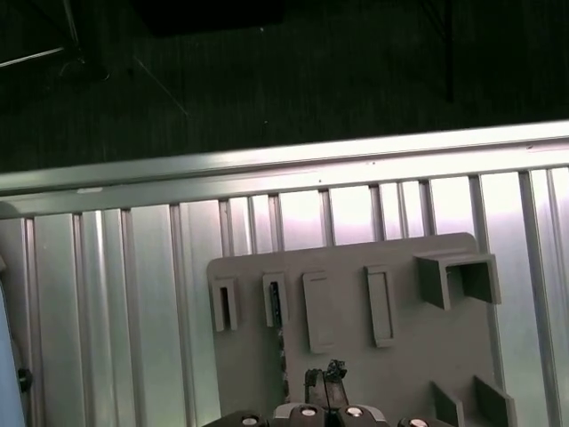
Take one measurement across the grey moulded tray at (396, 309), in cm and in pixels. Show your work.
True span ~ 20.9 cm
Edge pixels: (216, 357), (488, 330)
Span in pixels = sqrt((488 - 216)**2 + (357 - 330)**2) = 273 px
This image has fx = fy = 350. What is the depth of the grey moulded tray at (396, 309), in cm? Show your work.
Depth = focal length * true span / span in pixels = 350 * 20.9 / 273 = 26.8 cm
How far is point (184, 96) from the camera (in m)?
1.061
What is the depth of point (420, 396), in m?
0.264
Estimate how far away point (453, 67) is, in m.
1.059
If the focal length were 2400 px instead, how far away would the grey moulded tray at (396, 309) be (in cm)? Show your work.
Depth = focal length * true span / span in pixels = 2400 * 20.9 / 273 = 183.7 cm
